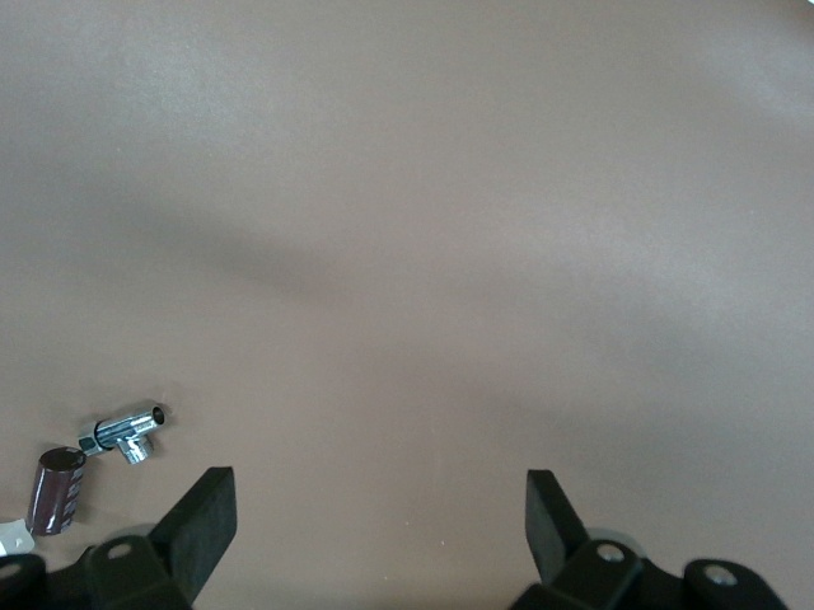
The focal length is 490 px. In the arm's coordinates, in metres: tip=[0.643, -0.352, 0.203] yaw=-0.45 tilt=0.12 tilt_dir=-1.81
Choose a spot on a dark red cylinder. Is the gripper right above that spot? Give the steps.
Dark red cylinder: at (56, 489)
Where the gripper would land: (389, 336)
Error right in the image ~ -0.253 m
Error up in the image ~ -0.108 m
Image right, in the arm's axes = (cos(yaw), sin(yaw)) = (cos(-0.45), sin(-0.45)) = (0.900, -0.435)
Image up, in the arm's axes = (-sin(yaw), cos(yaw)) = (0.435, 0.900)
Move = error right * image right + error up * image up = -0.253 * (0.900, -0.435) + (-0.108) * (0.435, 0.900) = (-0.275, 0.013) m
Goal = tip + move = (0.643, -0.352) + (-0.275, 0.013) = (0.368, -0.339) m
Length of the move = sqrt((-0.275)**2 + 0.013**2) = 0.275 m
Lined up (within 0.02 m)? 0.275 >= 0.02, so no
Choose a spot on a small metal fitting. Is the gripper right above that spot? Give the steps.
Small metal fitting: at (129, 433)
Where the gripper would land: (389, 336)
Error right in the image ~ -0.196 m
Error up in the image ~ -0.066 m
Image right, in the arm's axes = (cos(yaw), sin(yaw)) = (cos(-0.45), sin(-0.45)) = (0.900, -0.435)
Image up, in the arm's axes = (-sin(yaw), cos(yaw)) = (0.435, 0.900)
Move = error right * image right + error up * image up = -0.196 * (0.900, -0.435) + (-0.066) * (0.435, 0.900) = (-0.205, 0.026) m
Goal = tip + move = (0.643, -0.352) + (-0.205, 0.026) = (0.438, -0.326) m
Length of the move = sqrt((-0.205)**2 + 0.026**2) = 0.207 m
Lined up (within 0.02 m)? 0.207 >= 0.02, so no
